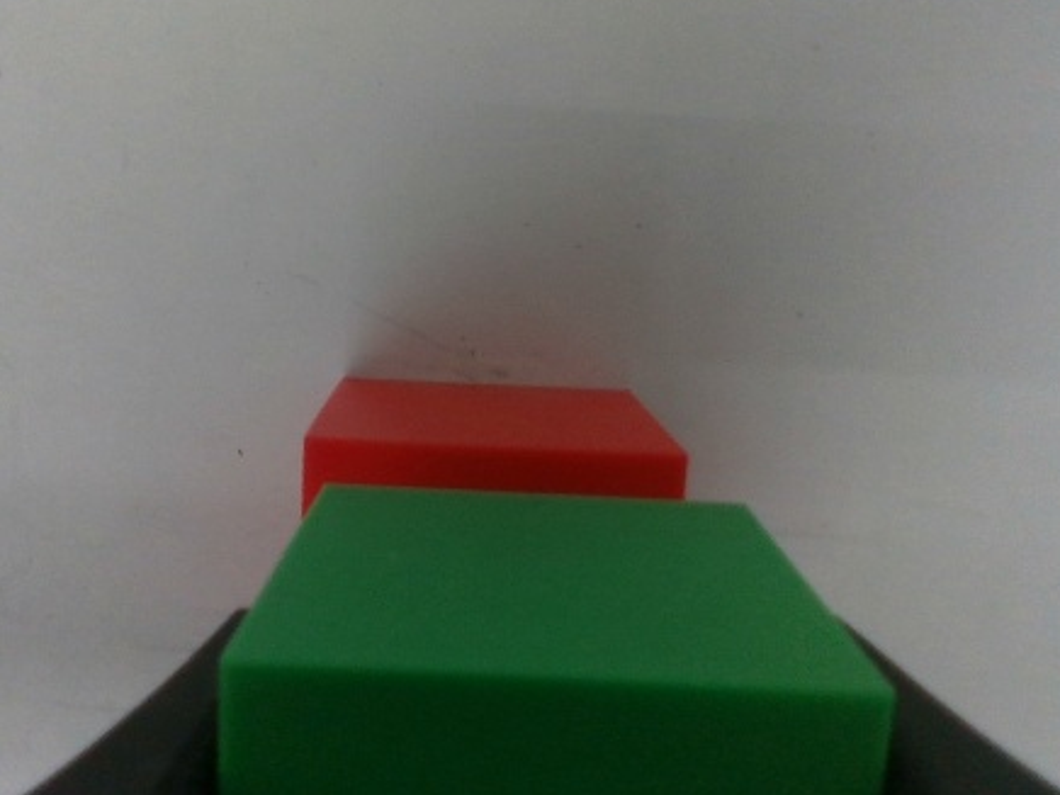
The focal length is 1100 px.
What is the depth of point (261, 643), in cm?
8.5
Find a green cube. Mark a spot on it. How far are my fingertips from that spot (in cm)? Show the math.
Where the fingertips would meet: at (516, 703), depth ≈ 11.9 cm
Green cube: at (553, 669), depth ≈ 8.2 cm
Forward = object depth − fingertip depth = 8.2 − 11.9 = -3.7 cm
Right of the fingertips ≈ 0.0 cm
Down from the fingertips ≈ -1.2 cm
Total distance = √(forward² + right² + down²) = √((-3.7)² + 0.0² + (-1.2)²) = 3.9 cm
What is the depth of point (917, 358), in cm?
18.4
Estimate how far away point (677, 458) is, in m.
0.15
